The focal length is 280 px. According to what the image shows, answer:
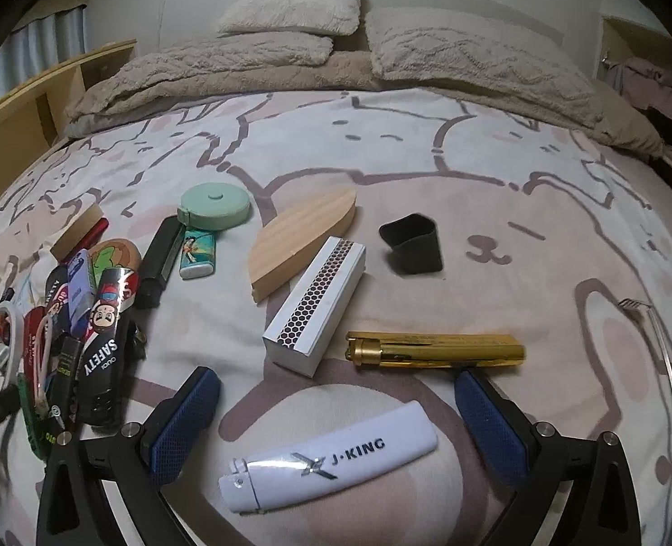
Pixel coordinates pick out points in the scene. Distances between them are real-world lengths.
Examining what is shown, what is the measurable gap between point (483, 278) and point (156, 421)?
0.168 m

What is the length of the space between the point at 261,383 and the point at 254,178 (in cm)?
17.7

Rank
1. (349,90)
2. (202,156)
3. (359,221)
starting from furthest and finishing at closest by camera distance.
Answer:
(349,90) → (202,156) → (359,221)

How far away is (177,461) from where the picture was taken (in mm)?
62

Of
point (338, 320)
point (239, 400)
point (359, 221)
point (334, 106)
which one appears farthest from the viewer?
point (334, 106)

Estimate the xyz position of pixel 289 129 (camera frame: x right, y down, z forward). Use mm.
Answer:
(-55, -171, 298)

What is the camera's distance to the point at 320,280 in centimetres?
11.9

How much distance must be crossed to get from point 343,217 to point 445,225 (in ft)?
0.235

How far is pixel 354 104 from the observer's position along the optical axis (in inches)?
14.12

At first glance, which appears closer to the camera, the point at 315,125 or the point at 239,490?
the point at 239,490

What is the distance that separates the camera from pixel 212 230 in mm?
169

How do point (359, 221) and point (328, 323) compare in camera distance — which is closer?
point (328, 323)

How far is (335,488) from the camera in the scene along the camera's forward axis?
0.234 ft

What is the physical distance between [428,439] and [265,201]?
0.180 metres

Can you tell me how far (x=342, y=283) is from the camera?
11.8 centimetres

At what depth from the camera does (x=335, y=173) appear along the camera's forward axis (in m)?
0.224

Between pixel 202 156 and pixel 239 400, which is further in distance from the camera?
pixel 202 156

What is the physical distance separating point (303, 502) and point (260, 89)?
66.6cm

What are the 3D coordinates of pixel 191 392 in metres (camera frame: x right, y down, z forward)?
(-0.052, 0.041, 0.083)

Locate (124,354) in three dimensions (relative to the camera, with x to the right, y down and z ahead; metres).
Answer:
(-0.107, 0.039, 0.106)

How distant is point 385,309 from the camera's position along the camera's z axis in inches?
5.19

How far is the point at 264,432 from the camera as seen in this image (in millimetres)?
89

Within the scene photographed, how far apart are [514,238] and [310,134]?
23.3 centimetres
